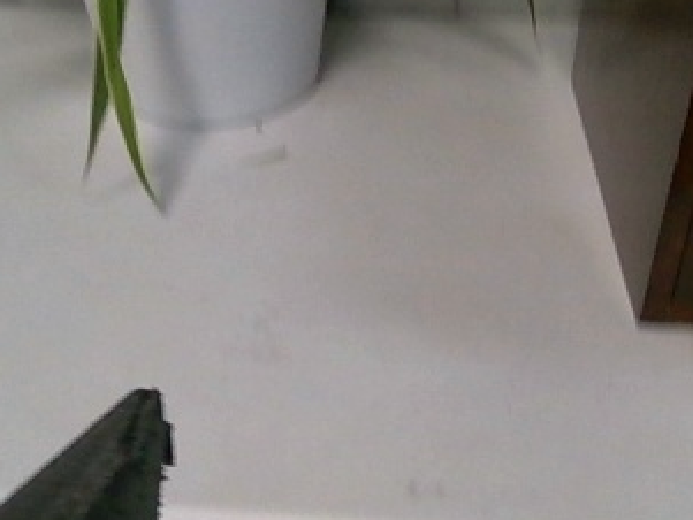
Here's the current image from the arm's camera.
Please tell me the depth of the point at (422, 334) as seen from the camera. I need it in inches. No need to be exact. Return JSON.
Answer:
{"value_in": 17}
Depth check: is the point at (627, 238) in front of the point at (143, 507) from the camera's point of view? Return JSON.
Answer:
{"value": false}
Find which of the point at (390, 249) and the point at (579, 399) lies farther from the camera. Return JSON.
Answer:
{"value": "point at (390, 249)"}
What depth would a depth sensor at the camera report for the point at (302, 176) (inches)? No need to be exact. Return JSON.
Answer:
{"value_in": 21}
